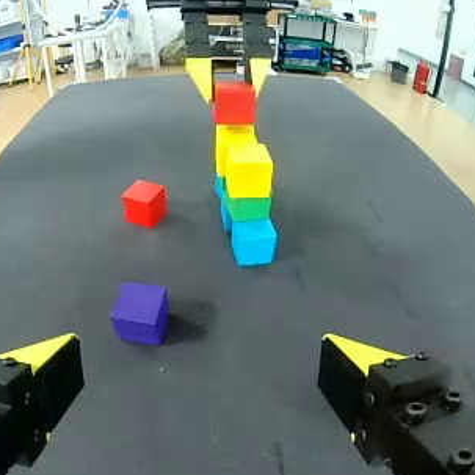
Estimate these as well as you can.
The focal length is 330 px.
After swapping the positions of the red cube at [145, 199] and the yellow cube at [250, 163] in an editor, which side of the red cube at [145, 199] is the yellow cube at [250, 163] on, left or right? left
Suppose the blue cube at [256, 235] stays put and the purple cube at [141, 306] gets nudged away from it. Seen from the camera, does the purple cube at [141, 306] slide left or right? left
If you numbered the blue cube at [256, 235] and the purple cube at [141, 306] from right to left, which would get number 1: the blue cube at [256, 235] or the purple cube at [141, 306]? the blue cube
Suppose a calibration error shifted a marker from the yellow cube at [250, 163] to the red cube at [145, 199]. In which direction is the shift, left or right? left
